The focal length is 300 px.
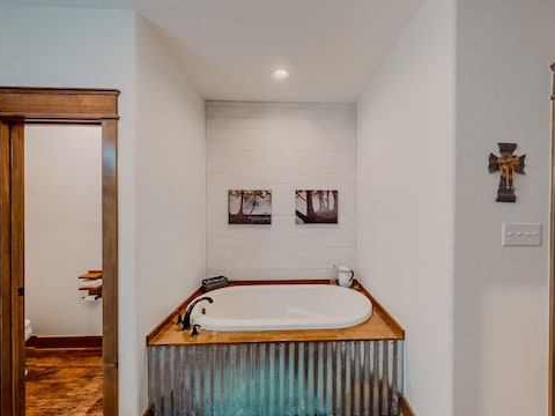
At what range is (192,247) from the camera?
2830mm

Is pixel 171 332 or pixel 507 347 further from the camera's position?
pixel 171 332

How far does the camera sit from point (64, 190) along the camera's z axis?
308 cm

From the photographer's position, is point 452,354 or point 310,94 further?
point 310,94

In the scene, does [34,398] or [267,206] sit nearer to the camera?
[34,398]

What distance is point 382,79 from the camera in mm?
2346

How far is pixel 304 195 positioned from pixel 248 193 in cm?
61

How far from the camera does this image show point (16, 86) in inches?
70.5

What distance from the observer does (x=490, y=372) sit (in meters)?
1.38

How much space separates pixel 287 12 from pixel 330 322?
199 centimetres

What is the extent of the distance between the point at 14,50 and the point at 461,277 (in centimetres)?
267

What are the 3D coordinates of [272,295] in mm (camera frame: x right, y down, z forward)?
(-41, 868, 3021)

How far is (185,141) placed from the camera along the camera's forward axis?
264 centimetres

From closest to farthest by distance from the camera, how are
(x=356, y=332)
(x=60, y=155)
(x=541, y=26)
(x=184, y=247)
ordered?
(x=541, y=26) < (x=356, y=332) < (x=184, y=247) < (x=60, y=155)

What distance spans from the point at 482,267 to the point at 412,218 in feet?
1.66

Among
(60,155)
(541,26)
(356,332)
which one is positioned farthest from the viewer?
(60,155)

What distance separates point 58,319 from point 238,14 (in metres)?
3.19

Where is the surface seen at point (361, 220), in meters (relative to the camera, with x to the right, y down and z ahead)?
(0.87, 0.12, 3.05)

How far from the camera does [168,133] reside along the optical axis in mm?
2268

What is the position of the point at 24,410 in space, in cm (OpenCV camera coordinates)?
(-152, 123, 195)

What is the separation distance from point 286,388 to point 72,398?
161cm

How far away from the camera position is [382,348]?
75.5 inches

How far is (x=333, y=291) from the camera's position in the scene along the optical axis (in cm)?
291
